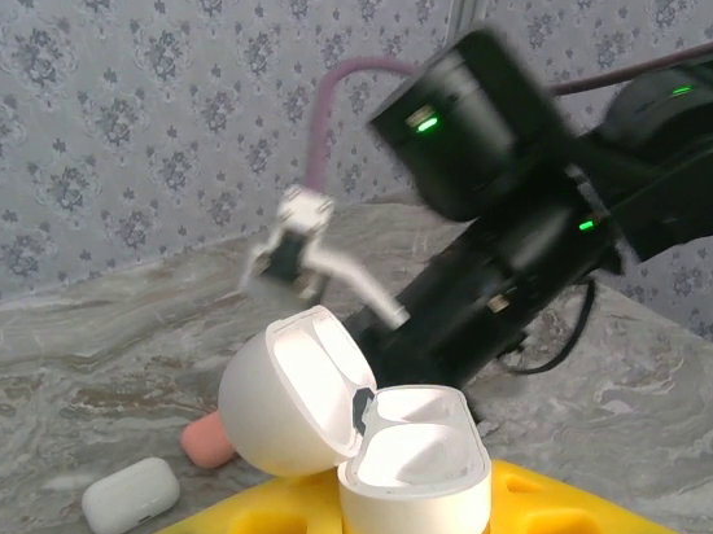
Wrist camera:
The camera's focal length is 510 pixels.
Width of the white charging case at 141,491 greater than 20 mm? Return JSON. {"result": true}
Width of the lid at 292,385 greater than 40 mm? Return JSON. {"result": false}
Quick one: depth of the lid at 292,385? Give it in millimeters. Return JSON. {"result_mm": 72}
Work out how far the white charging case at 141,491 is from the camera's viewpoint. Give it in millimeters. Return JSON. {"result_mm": 355}
